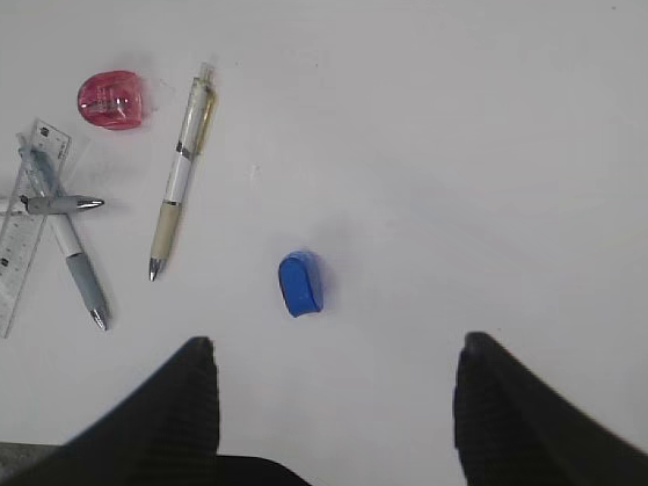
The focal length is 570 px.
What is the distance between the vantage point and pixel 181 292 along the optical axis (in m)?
0.39

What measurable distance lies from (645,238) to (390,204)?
0.15m

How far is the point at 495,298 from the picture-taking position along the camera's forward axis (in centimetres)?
35.3

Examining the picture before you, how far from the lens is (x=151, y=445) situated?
8.3 cm

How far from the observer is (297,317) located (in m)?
0.36

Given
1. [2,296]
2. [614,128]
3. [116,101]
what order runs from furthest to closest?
[2,296]
[116,101]
[614,128]

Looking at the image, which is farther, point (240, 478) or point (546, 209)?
point (240, 478)

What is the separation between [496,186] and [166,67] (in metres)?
0.23

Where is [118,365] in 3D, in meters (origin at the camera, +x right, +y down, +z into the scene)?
(-0.142, 0.085, 0.402)

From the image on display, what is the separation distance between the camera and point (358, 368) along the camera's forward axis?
37.0 cm

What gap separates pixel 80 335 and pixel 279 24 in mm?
253

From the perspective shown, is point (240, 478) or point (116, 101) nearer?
point (116, 101)

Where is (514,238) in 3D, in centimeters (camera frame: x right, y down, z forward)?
(11.8, -0.3, 35.0)

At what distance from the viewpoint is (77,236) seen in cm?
40.4

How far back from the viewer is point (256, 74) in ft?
1.24

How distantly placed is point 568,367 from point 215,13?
320 millimetres

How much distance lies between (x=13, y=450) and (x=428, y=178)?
1.48m

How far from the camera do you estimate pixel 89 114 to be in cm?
38.1

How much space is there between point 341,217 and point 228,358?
12.2 cm

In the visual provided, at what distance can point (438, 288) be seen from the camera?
14.14 inches

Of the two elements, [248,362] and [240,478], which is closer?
[248,362]

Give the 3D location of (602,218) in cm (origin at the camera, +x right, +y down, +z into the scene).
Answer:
(16.7, -1.5, 34.0)

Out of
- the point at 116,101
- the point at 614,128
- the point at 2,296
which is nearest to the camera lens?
the point at 614,128
